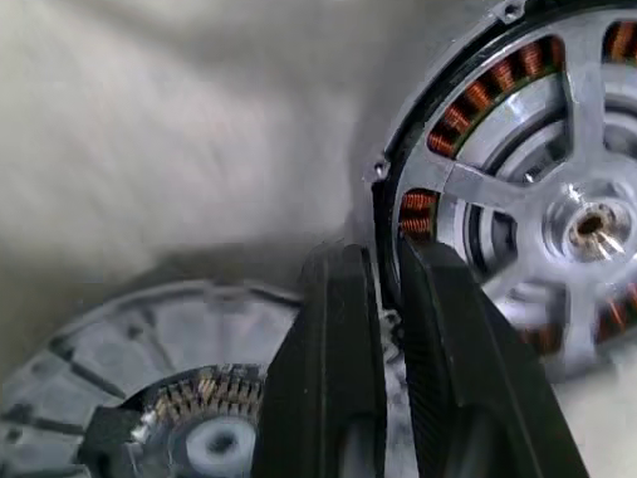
Operator: Check whether the distance from the camera to the spot at column 65, row 409 is below 4.6 centimetres. (yes/no)
Robot: no
Operator: what depth is the spot at column 108, row 439 at
Give it in centimetres.
Robot: approximately 10.1 centimetres
Operator: How far would I have to move to get from the spot at column 108, row 439 to the spot at column 339, row 125 in a straight line? Give it in centimetres.
Robot: approximately 8.0 centimetres
Operator: How far from the camera would you say the spot at column 114, row 193 is? Give it in centimetres.
Robot: approximately 10.1 centimetres
